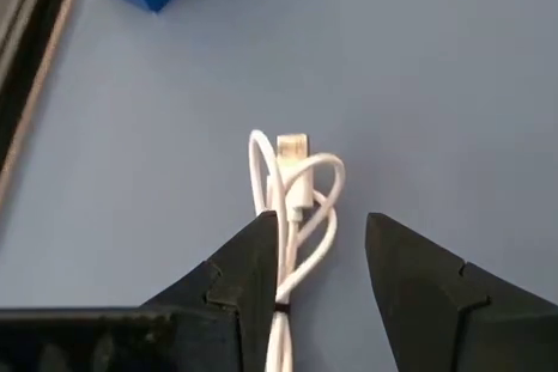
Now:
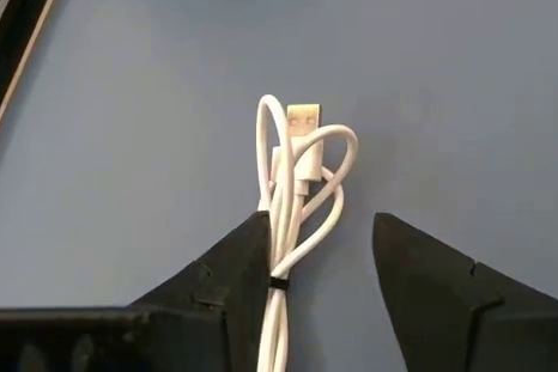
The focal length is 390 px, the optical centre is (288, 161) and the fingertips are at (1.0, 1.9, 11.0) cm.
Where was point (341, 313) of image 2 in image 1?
[341, 332]
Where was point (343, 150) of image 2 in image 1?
[331, 176]
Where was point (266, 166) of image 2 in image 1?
[261, 195]
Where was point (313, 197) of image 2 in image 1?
[307, 223]
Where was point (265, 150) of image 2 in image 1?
[259, 180]
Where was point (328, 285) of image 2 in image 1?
[327, 304]
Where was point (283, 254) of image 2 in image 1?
[283, 277]
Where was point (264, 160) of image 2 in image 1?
[258, 190]
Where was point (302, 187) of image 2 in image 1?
[295, 213]
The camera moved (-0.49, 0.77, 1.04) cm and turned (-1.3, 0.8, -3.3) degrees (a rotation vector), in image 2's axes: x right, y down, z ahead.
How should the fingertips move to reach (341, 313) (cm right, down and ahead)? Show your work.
Match in image 1: (341, 332)
Lens distortion: small
With the camera's turn undone = (341, 332) rotated by (1.3, -0.8, 3.3) degrees = (325, 324)
Shift in x = 325 - 341 = -16 px
Pixels from centre = 325 - 288 = 37 px
Depth = (focal length × move right - pixels from centre × move ahead) / shift = (390 × (-0.49) - 37 × 1.04) / (-16) = (-191.1 - 38.48) / (-16) = -229.58 / (-16) = 14.3 cm
Right of the camera = (x - centre x) × depth / focal length = (341 - 288) × 14.3 / 390 = 1.9 cm
Down from the camera = (y - centre y) × depth / focal length = (313 - 161) × 14.3 / 390 = 5.6 cm
Offset = (right, down, depth) - fingertips = (1.9, 5.6, 14.3) - (1.0, 1.9, 11.0) = (0.9, 3.7, 3.3) cm
Between the fingers? no
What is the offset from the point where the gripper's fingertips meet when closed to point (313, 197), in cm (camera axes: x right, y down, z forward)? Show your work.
Match in image 1: (307, 223)
Lens distortion: small
With the camera's turn undone = (307, 223) rotated by (1.3, -0.8, 3.3) degrees = (298, 215)
Shift in y = 215 - 197 = 18 px
Pixels from centre = 215 - 161 = 54 px
Depth = (focal length × move down - pixels from centre × move ahead) / shift = (390 × 0.77 - 54 × 1.04) / 18 = (300.3 - 56.16) / 18 = 244.14 / 18 = 13.6 cm
Right of the camera = (x - centre x) × depth / focal length = (313 - 288) × 13.6 / 390 = 0.9 cm
Down from the camera = (y - centre y) × depth / focal length = (197 - 161) × 13.6 / 390 = 1.3 cm
Offset = (right, down, depth) - fingertips = (0.9, 1.3, 13.6) - (1.0, 1.9, 11.0) = (-0.1, -0.6, 2.6) cm
Between the fingers? no
